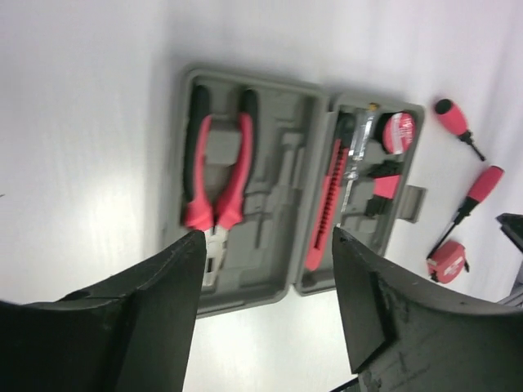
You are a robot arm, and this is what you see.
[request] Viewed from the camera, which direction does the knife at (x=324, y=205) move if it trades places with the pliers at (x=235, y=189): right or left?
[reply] left
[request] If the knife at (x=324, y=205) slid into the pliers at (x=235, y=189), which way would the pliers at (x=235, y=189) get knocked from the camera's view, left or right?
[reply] left
